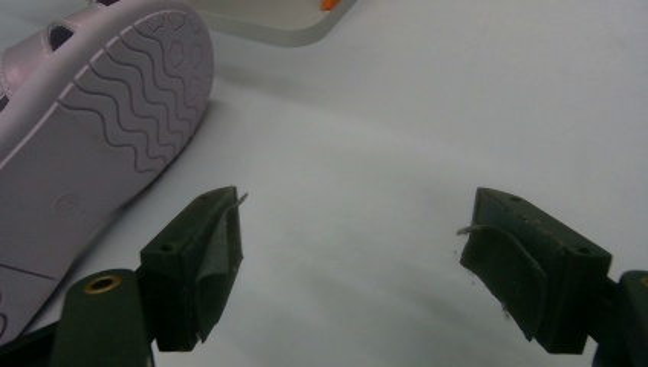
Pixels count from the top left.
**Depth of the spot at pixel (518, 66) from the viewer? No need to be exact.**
From where the picture was taken, the spot at pixel (518, 66) is about 20 cm away.

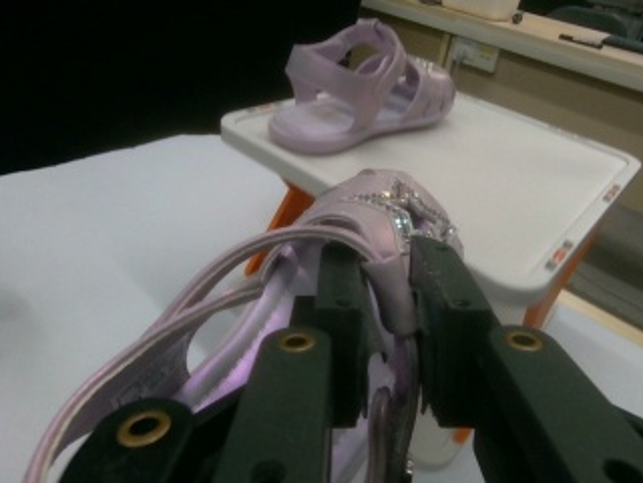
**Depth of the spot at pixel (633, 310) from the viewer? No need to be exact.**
From where the picture was taken, the spot at pixel (633, 310) is about 150 cm away.

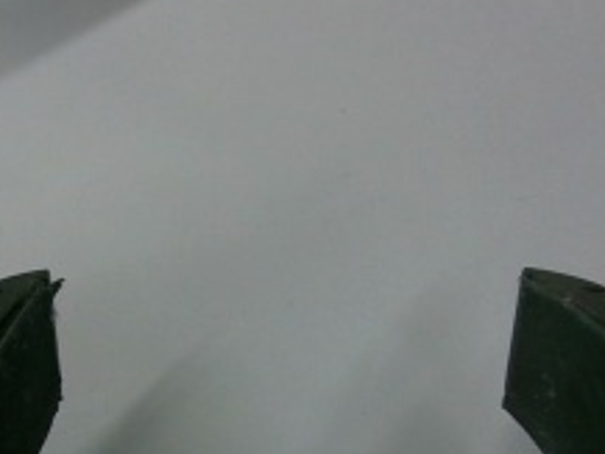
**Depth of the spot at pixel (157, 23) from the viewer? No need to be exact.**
From where the picture was taken, the spot at pixel (157, 23) is about 20 cm away.

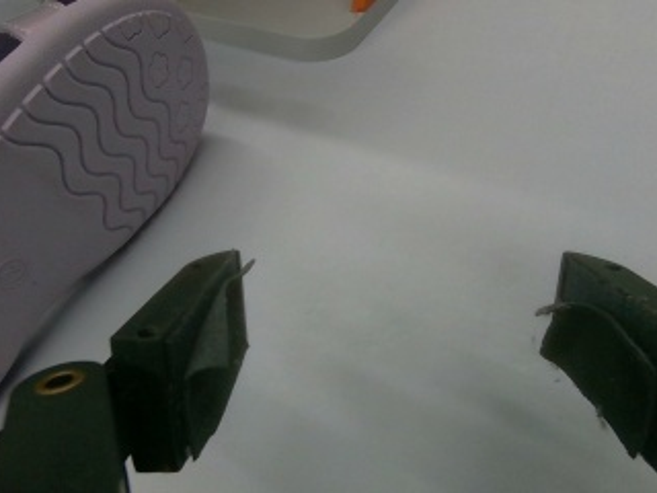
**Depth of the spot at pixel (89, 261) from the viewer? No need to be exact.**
From where the picture was taken, the spot at pixel (89, 261) is about 15 cm away.

